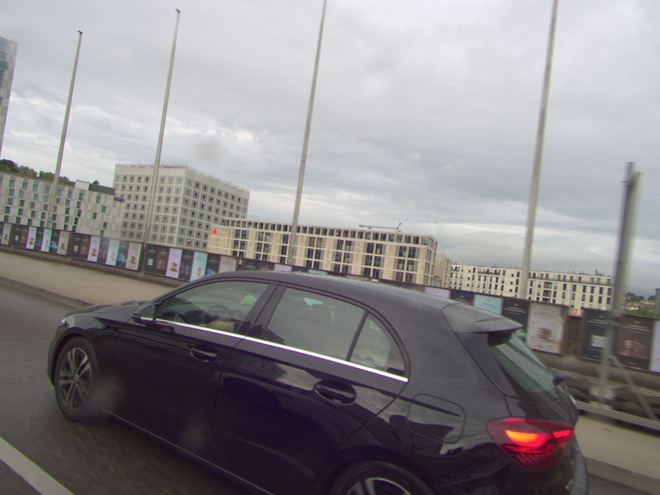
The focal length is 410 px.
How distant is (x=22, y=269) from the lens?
1225 cm

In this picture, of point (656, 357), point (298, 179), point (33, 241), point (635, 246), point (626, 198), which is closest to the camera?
point (635, 246)

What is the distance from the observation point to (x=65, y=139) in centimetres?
1661

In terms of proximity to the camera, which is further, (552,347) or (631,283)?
(552,347)

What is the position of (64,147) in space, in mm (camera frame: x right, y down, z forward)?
(-10771, -3911, 16581)

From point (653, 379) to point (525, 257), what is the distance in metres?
2.89

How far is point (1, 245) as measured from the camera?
55.1 ft

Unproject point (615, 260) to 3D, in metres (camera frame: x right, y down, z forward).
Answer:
(3.40, 0.15, 4.85)

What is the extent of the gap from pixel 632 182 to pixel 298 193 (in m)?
7.63

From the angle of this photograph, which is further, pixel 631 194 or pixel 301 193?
pixel 301 193

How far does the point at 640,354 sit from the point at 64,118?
1973 centimetres

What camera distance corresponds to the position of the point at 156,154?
13766 millimetres

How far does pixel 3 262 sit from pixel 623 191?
16.8 m

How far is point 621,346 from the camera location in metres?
7.13

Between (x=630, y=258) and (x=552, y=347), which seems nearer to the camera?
(x=630, y=258)

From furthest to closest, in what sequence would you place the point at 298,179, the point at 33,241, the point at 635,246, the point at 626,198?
the point at 33,241
the point at 298,179
the point at 626,198
the point at 635,246

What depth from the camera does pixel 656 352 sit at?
6.92m

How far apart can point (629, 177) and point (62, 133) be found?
18.8 metres

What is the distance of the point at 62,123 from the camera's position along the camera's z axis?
16.5m

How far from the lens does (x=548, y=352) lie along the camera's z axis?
7.61 m

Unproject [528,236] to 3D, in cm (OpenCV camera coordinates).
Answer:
(408, -20, 839)

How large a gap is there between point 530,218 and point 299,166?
5.79 meters

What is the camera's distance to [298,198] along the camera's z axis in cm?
1108
